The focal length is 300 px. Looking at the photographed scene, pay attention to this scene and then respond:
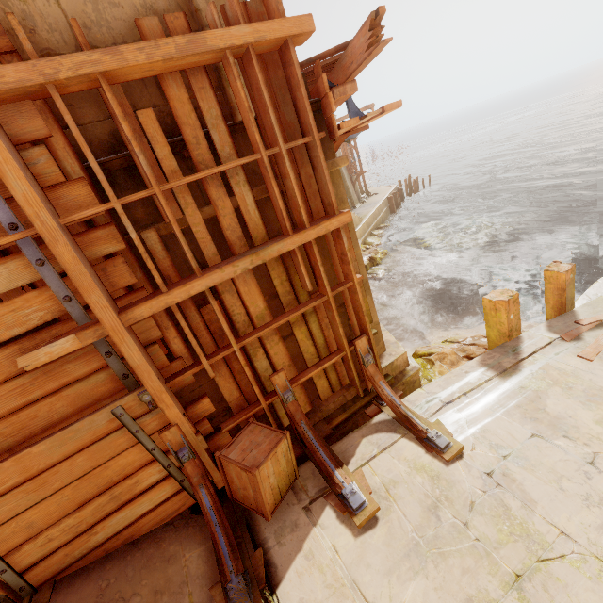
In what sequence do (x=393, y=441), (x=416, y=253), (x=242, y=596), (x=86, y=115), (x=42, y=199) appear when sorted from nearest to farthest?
(x=42, y=199) < (x=242, y=596) < (x=86, y=115) < (x=393, y=441) < (x=416, y=253)

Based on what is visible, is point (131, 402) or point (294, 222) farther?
point (294, 222)

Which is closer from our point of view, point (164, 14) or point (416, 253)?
point (164, 14)

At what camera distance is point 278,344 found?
12.6ft

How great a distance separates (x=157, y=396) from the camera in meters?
2.94

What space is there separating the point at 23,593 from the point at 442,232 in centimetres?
2072

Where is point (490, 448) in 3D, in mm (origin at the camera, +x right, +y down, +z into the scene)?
(2172, 1695, 3467)

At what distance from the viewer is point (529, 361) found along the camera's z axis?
4.81 meters

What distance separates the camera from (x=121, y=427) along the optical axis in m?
2.90

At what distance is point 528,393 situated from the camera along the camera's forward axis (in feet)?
13.7

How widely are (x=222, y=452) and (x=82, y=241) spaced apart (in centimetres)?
244

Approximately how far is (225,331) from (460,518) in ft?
9.58

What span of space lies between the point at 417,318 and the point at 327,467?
8.63 meters

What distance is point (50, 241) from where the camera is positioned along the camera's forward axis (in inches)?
90.5

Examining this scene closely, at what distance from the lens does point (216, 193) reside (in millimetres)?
3105

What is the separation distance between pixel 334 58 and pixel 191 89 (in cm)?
192

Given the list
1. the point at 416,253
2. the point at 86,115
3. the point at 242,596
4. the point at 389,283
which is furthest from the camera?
the point at 416,253

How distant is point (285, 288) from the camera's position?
371 centimetres

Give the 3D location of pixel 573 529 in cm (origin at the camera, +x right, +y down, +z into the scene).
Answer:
(236, 198, 262)

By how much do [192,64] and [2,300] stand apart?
8.73 ft

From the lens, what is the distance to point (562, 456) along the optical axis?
325 cm

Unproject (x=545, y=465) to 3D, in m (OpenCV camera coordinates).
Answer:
(2.58, 1.73, 3.18)

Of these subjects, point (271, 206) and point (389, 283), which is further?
point (389, 283)
